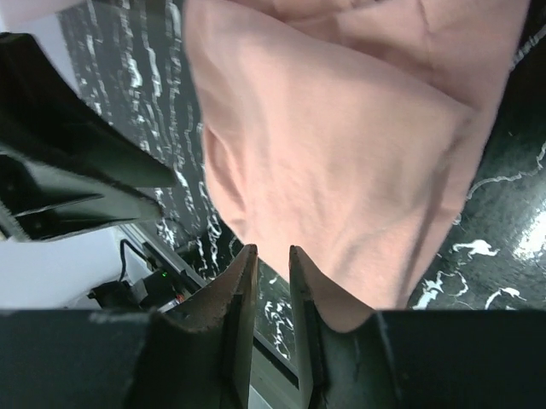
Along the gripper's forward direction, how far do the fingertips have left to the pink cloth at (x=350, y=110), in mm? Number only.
57
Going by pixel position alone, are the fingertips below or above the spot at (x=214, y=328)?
above
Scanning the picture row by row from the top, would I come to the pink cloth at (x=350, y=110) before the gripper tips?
yes
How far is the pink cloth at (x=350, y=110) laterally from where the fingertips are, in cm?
3.7 right
